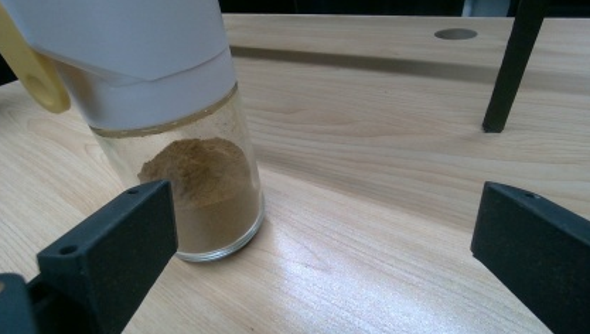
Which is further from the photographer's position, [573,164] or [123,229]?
[573,164]

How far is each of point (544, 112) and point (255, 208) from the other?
9.00 inches

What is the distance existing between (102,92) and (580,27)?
496mm

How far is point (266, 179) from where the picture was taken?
0.643 feet

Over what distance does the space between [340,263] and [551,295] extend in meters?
0.086

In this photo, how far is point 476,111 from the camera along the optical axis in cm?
23.9

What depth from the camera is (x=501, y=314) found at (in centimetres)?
11.8

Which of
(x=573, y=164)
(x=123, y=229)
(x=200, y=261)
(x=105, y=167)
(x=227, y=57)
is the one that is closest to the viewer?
(x=123, y=229)

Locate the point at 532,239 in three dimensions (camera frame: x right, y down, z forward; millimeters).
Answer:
(54, 17, 69)

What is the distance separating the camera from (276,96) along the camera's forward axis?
29.3 centimetres

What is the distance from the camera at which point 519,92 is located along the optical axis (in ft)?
0.840

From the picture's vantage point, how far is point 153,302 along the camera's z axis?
13.4cm

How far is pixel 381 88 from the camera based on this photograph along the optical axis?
0.288 m

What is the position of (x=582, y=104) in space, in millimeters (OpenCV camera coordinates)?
(218, -48, 232)

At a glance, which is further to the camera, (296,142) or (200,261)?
(296,142)

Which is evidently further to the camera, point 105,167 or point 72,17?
point 105,167

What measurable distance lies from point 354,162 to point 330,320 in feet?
0.349

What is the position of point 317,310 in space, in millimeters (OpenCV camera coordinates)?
(9, 59, 126)

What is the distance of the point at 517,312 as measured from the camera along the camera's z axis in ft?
0.388

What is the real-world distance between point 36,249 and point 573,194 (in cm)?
29.2

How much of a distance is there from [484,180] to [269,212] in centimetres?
12.6

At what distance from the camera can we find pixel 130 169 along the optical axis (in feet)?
0.358

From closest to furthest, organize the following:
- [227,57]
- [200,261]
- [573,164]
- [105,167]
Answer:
[227,57] → [200,261] → [573,164] → [105,167]
